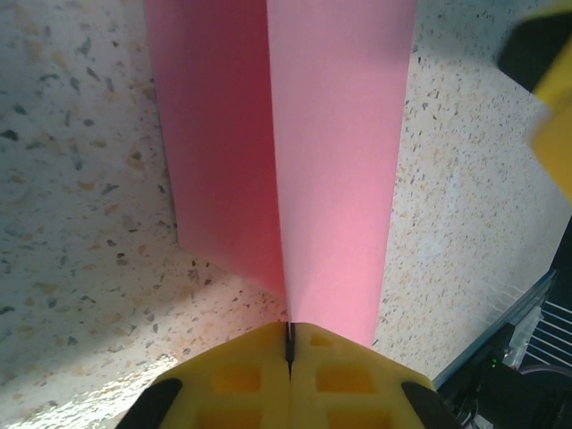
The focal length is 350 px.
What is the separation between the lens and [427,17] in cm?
13.2

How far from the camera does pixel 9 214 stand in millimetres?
67

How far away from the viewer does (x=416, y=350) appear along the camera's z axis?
0.823ft

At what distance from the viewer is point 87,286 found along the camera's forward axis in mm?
82

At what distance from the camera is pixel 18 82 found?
0.203 feet

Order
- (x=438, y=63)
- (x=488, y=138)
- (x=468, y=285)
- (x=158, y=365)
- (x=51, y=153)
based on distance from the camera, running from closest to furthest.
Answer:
(x=51, y=153) < (x=158, y=365) < (x=438, y=63) < (x=488, y=138) < (x=468, y=285)

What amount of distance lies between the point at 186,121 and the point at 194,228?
0.027 m

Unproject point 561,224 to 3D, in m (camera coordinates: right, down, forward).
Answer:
(0.382, 0.015, 0.477)

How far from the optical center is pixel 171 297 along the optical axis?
3.88 inches

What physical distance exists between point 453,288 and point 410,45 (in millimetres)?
195

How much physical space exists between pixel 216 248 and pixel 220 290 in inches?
1.13

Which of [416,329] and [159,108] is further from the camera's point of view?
[416,329]

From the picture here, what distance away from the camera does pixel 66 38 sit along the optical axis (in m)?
0.064

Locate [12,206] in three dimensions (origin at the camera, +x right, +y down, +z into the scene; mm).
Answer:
(-54, -1, 67)

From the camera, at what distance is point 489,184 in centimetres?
23.7

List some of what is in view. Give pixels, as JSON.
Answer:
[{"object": "paper", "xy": [340, 161]}]

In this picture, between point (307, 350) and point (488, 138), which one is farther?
point (488, 138)

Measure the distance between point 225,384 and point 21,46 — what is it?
0.073 metres
